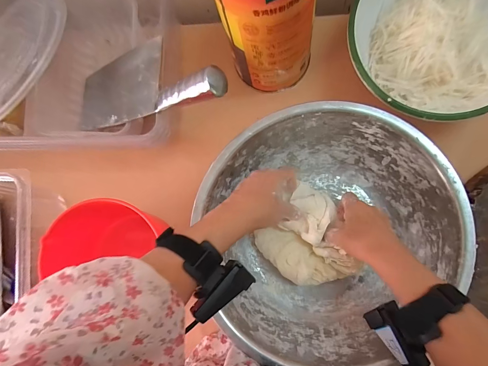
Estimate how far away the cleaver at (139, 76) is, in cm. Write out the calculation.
Endpoints: (79, 123), (227, 80)
Actual size ≈ 21.2 cm
Apparent size = √((227 − 79)² + (123 − 80)²) = 154 px
Focal length ≈ 270 px
Distance from the camera = focal length × actual size ÷ apparent size = 270 × 21.2 ÷ 154 = 37.2 cm
